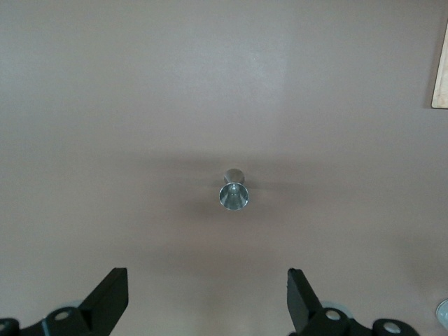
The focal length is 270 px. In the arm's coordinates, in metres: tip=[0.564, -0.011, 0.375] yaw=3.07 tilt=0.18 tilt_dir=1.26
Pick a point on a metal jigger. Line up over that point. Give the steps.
Metal jigger: pixel (232, 190)
Where the gripper would land: (229, 151)
Gap right in the image ≈ 0.008 m
Gap up in the image ≈ -0.041 m
Image right, in the arm's axes = (cos(yaw), sin(yaw)) = (cos(3.07), sin(3.07)) = (-0.997, 0.072)
Image up, in the arm's axes = (-sin(yaw), cos(yaw)) = (-0.072, -0.997)
Move = gap right × image right + gap up × image up = 0.008 × (-0.997, 0.072) + (-0.041) × (-0.072, -0.997) = (-0.005, 0.041) m
Target = tip + move = (0.564, -0.011) + (-0.005, 0.041) = (0.559, 0.030) m
Distance to move = √((-0.005)² + 0.041²) = 0.041 m
Lined up before the move (within 0.02 m)? 0.041 ≥ 0.02, so no
